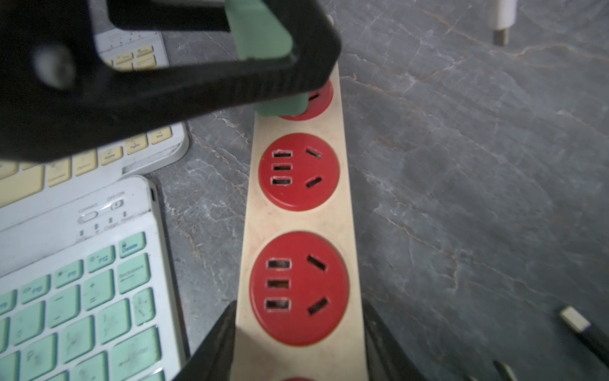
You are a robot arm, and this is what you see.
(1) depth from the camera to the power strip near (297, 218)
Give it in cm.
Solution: 8.8 centimetres
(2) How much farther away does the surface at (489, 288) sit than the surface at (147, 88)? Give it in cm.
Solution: 5.1 centimetres
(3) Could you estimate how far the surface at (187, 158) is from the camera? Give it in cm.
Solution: 13.9 centimetres
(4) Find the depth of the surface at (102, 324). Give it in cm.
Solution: 10.2 centimetres
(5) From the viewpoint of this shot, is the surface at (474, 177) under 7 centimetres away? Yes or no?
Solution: No
